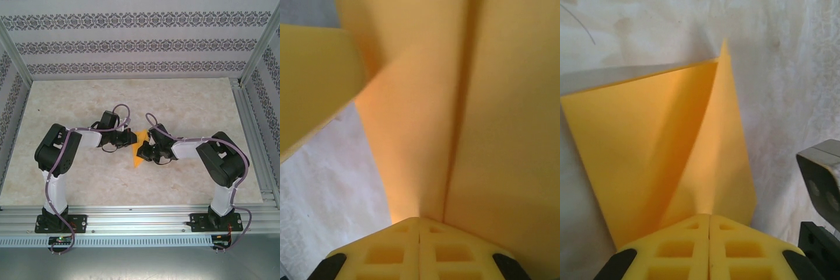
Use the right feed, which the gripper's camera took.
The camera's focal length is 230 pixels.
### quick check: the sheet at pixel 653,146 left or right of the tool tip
Left.

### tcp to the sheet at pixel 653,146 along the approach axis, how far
0.014 metres.

